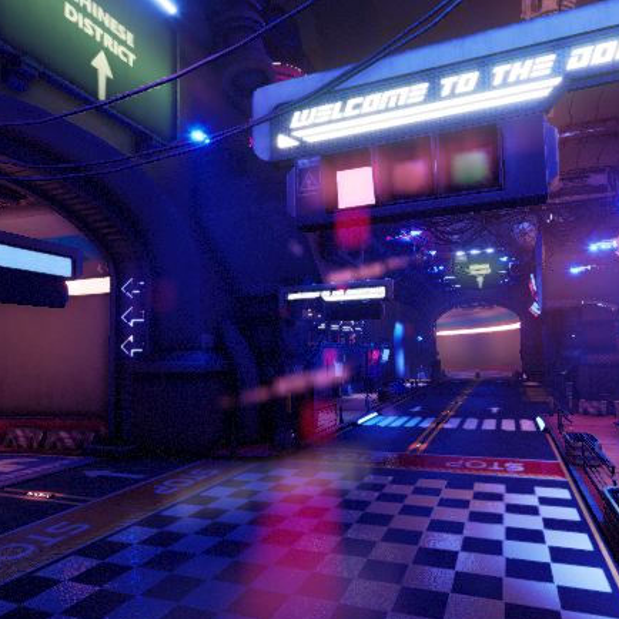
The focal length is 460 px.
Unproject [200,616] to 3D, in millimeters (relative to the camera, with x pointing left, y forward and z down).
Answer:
(1829, 7763, 5233)

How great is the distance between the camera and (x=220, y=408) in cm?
2155

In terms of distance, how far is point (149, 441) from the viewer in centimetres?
2130

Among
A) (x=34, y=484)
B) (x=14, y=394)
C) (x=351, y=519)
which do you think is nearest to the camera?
(x=351, y=519)

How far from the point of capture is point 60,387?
81.1ft

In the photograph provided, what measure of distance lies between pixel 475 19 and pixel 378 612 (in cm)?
8516

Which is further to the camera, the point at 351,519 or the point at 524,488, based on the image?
the point at 524,488

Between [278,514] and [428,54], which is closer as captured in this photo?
[428,54]

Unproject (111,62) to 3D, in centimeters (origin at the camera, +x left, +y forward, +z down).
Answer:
(684, 1663, -862)

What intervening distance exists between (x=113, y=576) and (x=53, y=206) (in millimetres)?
16228

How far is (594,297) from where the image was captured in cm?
3406

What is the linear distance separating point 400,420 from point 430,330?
41346 mm

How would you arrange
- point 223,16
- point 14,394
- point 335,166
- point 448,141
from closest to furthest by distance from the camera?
point 448,141 < point 335,166 < point 223,16 < point 14,394

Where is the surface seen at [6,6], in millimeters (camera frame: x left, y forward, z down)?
(8274, 13295, -8310)

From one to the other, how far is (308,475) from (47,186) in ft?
51.0

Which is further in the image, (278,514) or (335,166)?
(278,514)

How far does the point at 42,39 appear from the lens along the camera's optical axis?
14.2 metres

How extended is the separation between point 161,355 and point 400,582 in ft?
52.4

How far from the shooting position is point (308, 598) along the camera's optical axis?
8153 mm

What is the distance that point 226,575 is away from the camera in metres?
9.18

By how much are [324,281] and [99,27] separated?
1278cm

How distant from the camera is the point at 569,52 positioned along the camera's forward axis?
159 inches

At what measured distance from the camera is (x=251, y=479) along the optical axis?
16.1m
